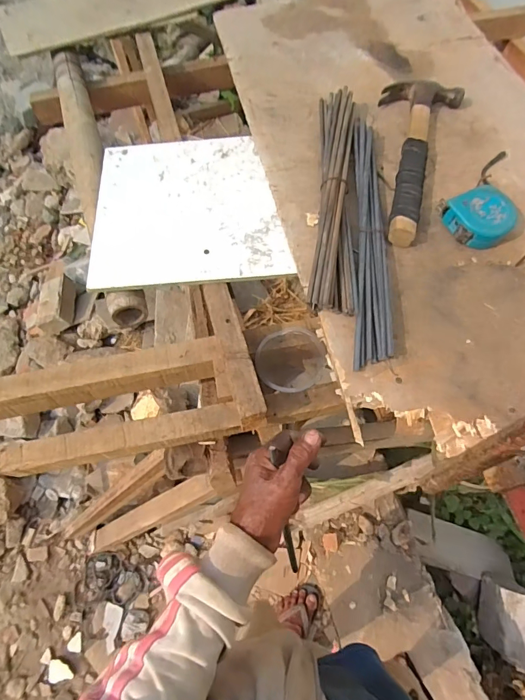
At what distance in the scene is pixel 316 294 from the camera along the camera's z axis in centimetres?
49.2

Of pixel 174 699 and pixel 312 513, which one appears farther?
pixel 312 513

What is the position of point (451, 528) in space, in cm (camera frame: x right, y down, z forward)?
(75.6, 71.3, 164.0)

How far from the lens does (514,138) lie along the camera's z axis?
0.644 metres

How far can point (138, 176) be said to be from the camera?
25.58 inches

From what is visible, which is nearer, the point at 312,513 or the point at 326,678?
the point at 326,678

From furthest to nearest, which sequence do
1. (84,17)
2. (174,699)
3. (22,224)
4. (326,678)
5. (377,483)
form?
(22,224), (377,483), (84,17), (326,678), (174,699)

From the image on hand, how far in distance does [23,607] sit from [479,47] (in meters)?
1.803

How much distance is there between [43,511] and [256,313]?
1003 millimetres

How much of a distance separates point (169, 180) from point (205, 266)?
184mm

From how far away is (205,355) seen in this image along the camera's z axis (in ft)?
1.842

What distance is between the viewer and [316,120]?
27.00 inches

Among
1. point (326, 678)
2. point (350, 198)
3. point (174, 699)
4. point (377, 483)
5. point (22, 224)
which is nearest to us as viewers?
point (174, 699)

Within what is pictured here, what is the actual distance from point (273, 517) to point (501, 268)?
0.425 metres

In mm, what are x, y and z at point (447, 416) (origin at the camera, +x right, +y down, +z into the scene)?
(204, 74, 453)

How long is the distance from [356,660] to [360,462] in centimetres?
93.3

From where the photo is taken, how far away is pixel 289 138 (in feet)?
2.179

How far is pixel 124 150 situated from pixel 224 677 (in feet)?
2.430

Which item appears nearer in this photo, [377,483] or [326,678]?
[326,678]

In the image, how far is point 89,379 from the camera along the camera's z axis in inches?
21.67

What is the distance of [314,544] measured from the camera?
1295 millimetres

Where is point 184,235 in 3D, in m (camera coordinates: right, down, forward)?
(-0.111, -0.164, 0.587)

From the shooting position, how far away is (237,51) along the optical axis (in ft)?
2.580
